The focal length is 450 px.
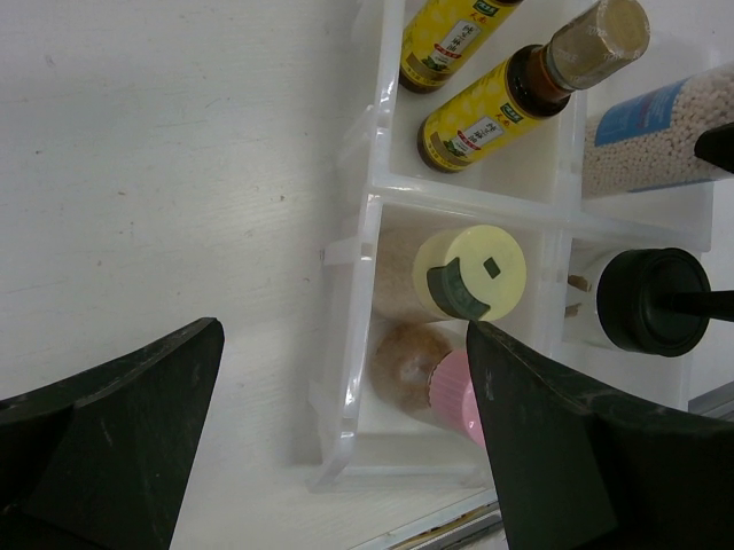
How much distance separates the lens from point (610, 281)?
0.254m

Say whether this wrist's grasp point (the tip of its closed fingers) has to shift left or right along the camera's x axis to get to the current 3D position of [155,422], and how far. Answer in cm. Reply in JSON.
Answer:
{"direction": "left", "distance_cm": 4.2}

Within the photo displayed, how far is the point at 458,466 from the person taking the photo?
28.4 cm

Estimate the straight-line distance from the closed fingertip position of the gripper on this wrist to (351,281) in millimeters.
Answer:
84

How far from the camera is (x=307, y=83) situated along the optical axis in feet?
0.976

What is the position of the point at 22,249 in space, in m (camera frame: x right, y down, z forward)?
(-0.188, -0.017, 0.250)

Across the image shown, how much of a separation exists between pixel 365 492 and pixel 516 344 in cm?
23.8

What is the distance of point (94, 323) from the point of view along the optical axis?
10.27 inches

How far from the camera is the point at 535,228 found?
260mm

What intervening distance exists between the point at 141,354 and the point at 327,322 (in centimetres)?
19.9

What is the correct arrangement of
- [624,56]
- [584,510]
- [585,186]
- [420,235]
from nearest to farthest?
1. [584,510]
2. [624,56]
3. [420,235]
4. [585,186]

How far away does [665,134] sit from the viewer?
24.2 cm

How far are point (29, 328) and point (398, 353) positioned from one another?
0.216 meters

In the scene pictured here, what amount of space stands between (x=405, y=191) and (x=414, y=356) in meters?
0.104

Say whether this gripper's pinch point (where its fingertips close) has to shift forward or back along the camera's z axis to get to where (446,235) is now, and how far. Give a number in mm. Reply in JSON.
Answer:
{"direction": "forward", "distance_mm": 69}

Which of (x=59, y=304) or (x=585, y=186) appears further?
(x=585, y=186)

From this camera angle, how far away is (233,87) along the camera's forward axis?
0.283 meters

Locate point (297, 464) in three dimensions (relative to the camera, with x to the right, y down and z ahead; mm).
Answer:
(-40, 123, 298)

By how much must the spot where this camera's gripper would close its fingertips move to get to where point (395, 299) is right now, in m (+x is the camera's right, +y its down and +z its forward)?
(0.027, -0.005, 0.112)

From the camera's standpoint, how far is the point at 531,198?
0.272 m

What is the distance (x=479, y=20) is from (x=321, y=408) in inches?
9.36

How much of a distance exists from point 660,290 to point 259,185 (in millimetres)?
243

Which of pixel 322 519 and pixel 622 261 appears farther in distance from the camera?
pixel 322 519

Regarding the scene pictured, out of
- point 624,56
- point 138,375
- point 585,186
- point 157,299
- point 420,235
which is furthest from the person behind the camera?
point 585,186

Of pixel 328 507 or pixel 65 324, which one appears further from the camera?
pixel 328 507

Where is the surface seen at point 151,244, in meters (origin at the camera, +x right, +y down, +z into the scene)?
(-0.124, -0.021, 0.270)

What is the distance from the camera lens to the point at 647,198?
332 mm
